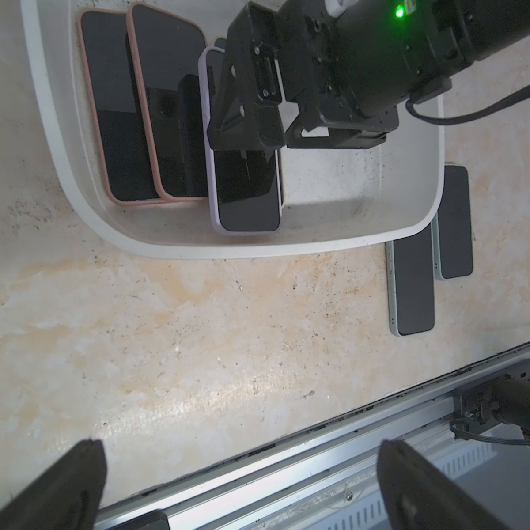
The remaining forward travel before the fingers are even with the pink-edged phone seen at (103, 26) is 23.9 cm.
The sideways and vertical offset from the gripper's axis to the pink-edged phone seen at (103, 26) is 10.3 cm left and 14.8 cm up.
